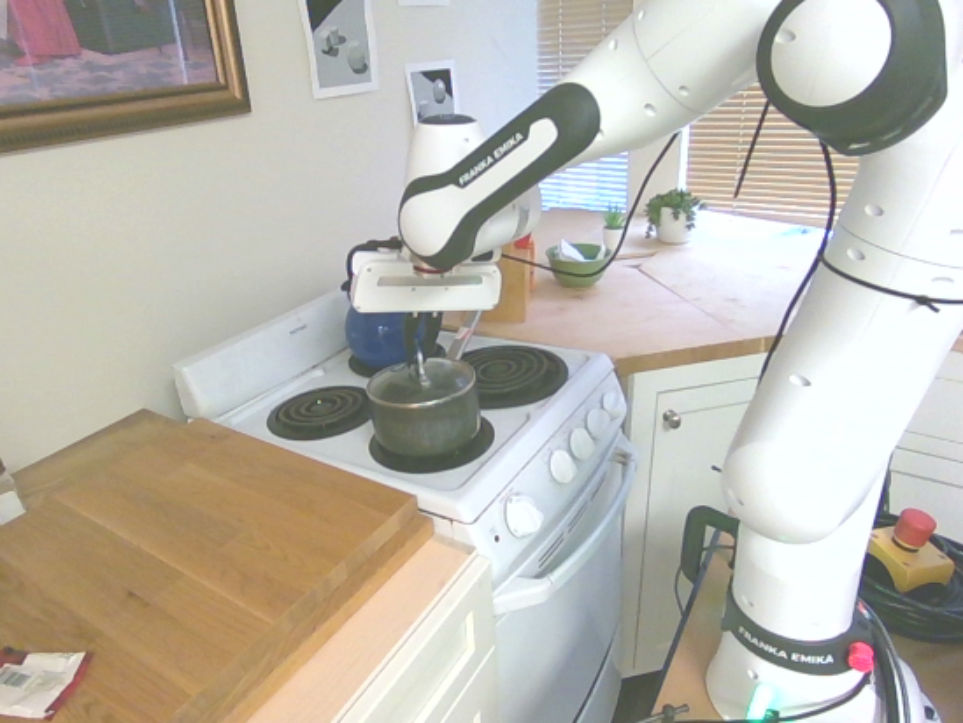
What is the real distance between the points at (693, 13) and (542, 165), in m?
0.167
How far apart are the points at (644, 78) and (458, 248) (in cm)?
23.5
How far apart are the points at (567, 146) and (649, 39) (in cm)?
10.5
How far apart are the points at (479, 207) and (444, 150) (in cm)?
14.7
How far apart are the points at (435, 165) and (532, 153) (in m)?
0.191
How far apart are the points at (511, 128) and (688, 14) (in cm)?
17.0
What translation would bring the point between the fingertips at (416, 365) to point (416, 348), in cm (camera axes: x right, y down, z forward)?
0.0, -2.5, -3.0
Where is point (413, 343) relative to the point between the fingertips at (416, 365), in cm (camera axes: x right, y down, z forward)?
-0.4, -3.2, -3.6
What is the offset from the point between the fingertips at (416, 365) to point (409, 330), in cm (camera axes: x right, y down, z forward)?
-0.9, -4.9, -4.8
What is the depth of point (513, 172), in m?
0.662
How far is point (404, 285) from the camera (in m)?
0.918
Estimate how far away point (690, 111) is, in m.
0.609
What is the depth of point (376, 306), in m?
0.923
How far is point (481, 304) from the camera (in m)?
0.956
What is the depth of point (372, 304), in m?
0.920
